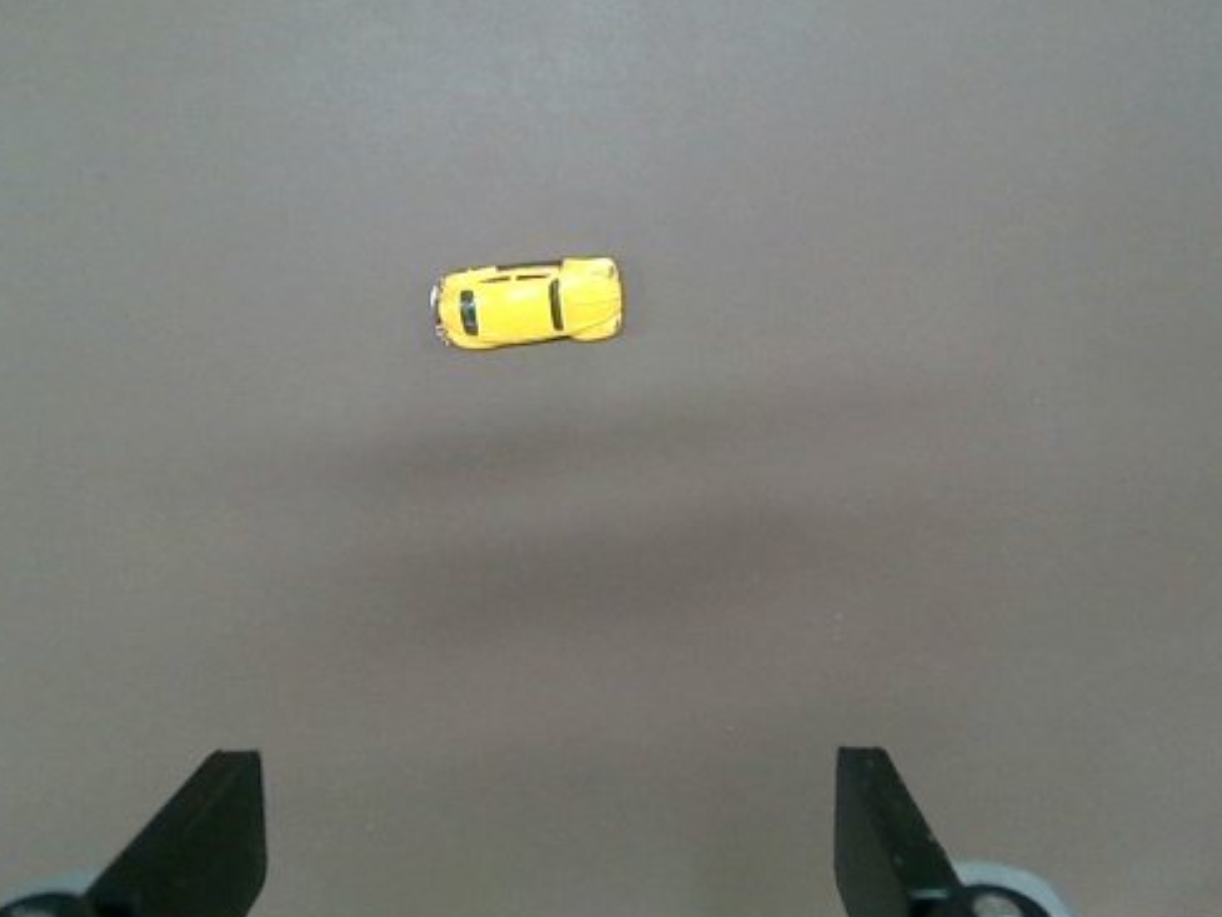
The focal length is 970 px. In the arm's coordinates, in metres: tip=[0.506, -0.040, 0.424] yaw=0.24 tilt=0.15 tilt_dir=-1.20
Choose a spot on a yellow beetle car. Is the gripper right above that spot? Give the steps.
Yellow beetle car: pixel (547, 299)
Where the gripper would land: (581, 333)
Gap right in the picture ≈ -0.019 m
Gap up in the picture ≈ 0.022 m
Picture right, in the arm's axes = (cos(yaw), sin(yaw)) = (cos(0.24), sin(0.24)) = (0.971, 0.238)
Picture up, in the arm's axes = (-sin(yaw), cos(yaw)) = (-0.238, 0.971)
Move = gap right * picture right + gap up * picture up = -0.019 * (0.971, 0.238) + 0.022 * (-0.238, 0.971) = (-0.024, 0.017) m
Target = tip + move = (0.506, -0.040) + (-0.024, 0.017) = (0.482, -0.023) m
Distance to move = sqrt((-0.024)^2 + 0.017^2) = 0.029 m
Lined up (within 0.02 m)? 0.029 >= 0.02, so no
